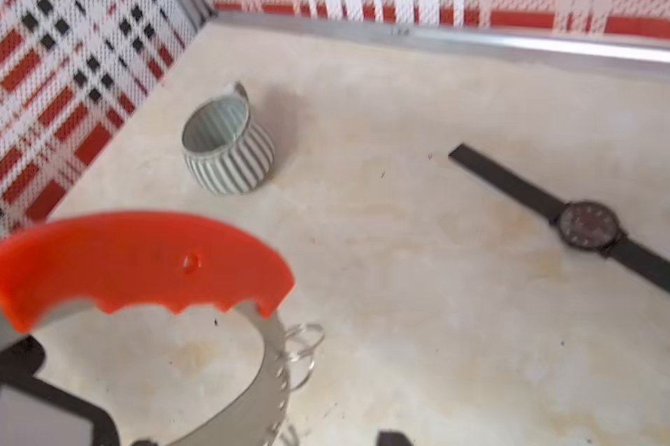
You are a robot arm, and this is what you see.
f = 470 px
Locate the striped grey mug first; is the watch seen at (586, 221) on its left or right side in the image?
Right
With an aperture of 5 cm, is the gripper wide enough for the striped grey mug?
No
